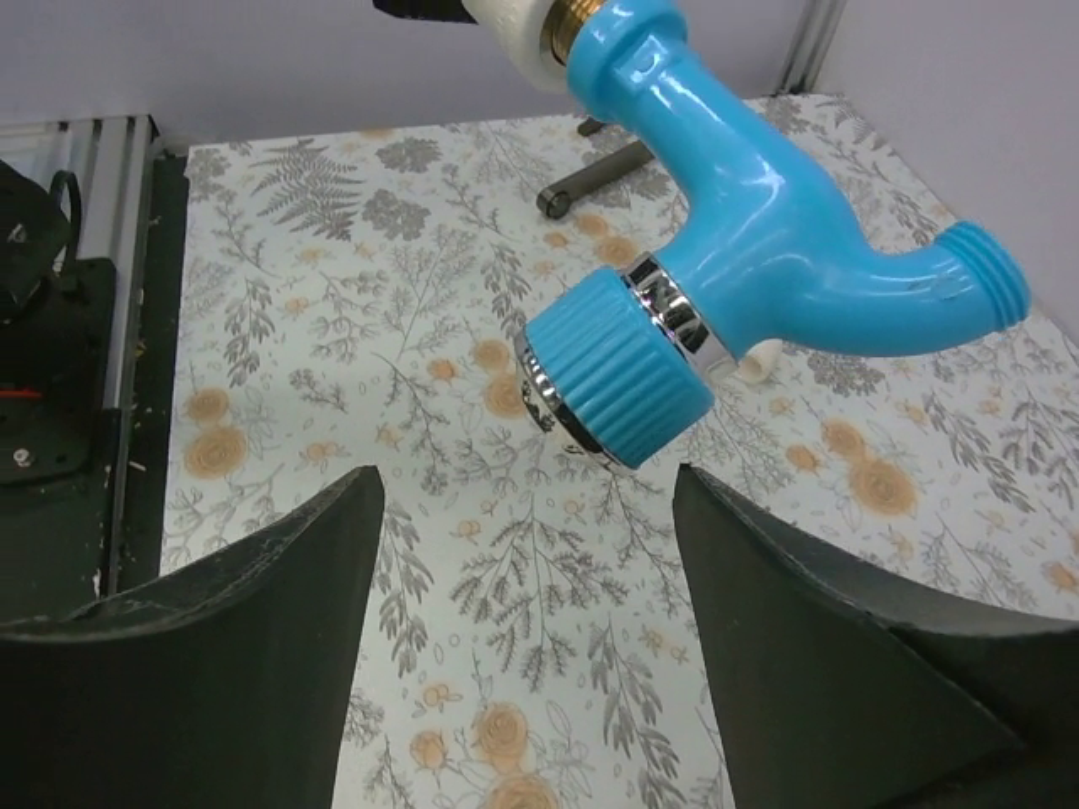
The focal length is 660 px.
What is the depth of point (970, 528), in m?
0.438
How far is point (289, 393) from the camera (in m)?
0.467
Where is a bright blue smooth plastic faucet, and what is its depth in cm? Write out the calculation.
Position in the image: (769, 260)
Endpoints: (597, 456), (812, 160)
Apparent size = sqrt((812 - 597)^2 + (456 - 160)^2) = 366 px
Physical size ≈ 6.8 cm
Distance from the camera = focal length * physical size / apparent size = 660 * 6.8 / 366 = 12.3 cm
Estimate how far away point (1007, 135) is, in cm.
57.5
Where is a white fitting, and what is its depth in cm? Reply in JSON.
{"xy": [511, 26], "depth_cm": 14.5}
